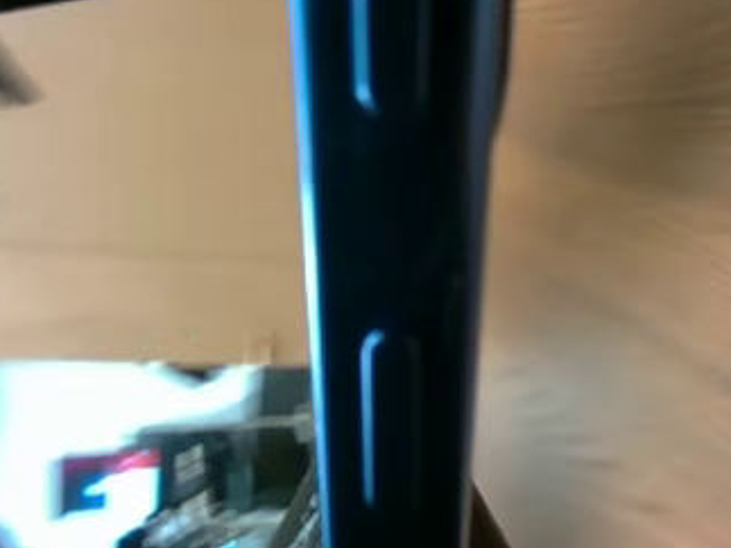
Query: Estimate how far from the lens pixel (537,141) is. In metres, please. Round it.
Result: 0.55
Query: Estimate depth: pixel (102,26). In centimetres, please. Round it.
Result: 85
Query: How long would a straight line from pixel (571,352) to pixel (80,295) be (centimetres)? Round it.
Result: 64
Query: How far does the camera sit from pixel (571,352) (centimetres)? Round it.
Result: 50
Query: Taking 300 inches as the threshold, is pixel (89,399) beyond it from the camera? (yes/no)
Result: no
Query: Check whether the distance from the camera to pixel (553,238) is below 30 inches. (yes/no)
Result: yes
